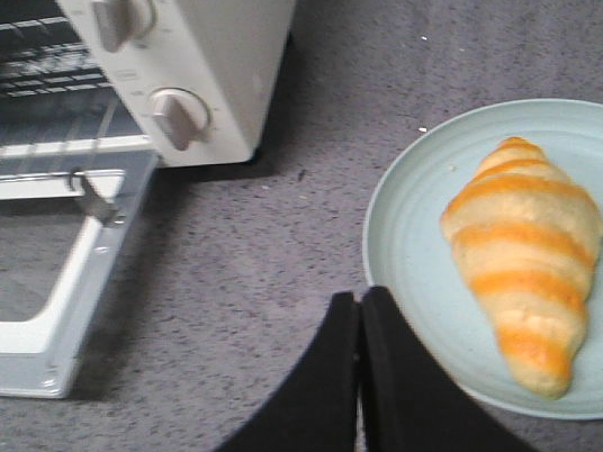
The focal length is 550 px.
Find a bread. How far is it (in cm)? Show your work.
Location: (521, 227)
Edge pixels: (486, 159), (581, 342)
Size in the image = sqrt((581 - 486)^2 + (342 - 159)^2) = 206 px
Physical size ≈ 11.2 cm
Depth = focal length * physical size / size in the image = 550 * 11.2 / 206 = 29.9 cm
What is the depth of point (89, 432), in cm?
30.0
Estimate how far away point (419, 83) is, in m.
0.435
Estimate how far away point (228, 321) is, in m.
0.329
